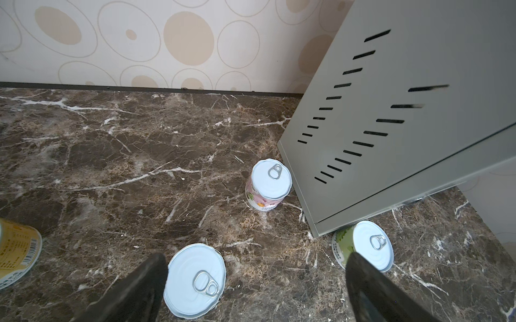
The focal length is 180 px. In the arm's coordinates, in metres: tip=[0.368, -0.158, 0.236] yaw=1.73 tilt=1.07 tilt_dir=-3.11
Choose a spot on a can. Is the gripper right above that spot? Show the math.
Can: at (195, 280)
Spot straight below the gripper: (223, 279)
Error right in the picture ≈ -0.034 m
Error up in the picture ≈ -0.001 m
Picture right, in the arm's axes = (cos(yaw), sin(yaw)) = (cos(1.73), sin(1.73)) = (-0.159, 0.987)
Picture up, in the arm's axes = (-sin(yaw), cos(yaw)) = (-0.987, -0.159)
Move = error right × picture right + error up × picture up = -0.034 × (-0.159, 0.987) + (-0.001) × (-0.987, -0.159) = (0.006, -0.033) m
New position = tip + move = (0.368, -0.158) + (0.006, -0.033) = (0.374, -0.191) m
Distance to move = √(0.006² + (-0.033)²) = 0.034 m
Lined up (within 0.02 m)? 0.034 ≥ 0.02, so no
